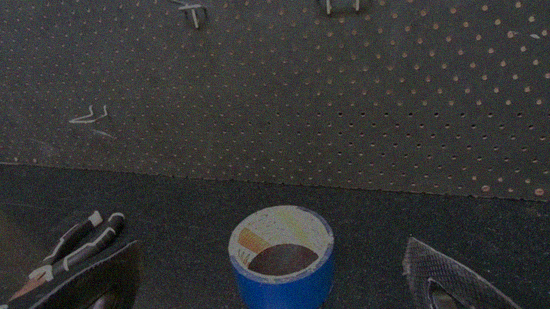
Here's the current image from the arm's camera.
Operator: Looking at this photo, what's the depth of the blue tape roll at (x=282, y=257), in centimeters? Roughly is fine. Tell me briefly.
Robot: About 30 centimeters from the camera.
